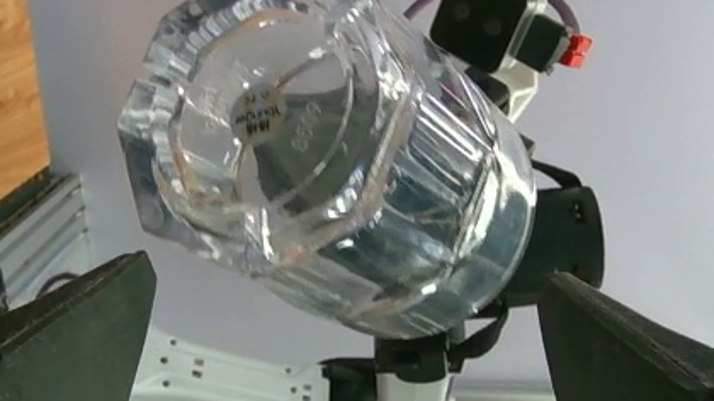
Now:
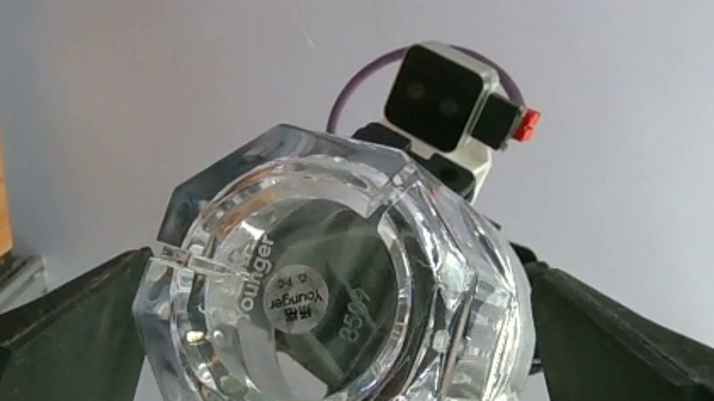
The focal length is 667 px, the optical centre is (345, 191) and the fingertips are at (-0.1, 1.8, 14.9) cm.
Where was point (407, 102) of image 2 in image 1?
[452, 23]
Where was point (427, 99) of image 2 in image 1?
[472, 19]
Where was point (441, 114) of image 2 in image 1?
[484, 34]
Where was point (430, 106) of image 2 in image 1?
[475, 26]
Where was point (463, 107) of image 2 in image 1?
[506, 27]
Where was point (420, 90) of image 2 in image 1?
[465, 11]
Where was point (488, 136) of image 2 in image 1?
[532, 58]
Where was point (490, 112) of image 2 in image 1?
[535, 34]
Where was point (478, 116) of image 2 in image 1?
[523, 37]
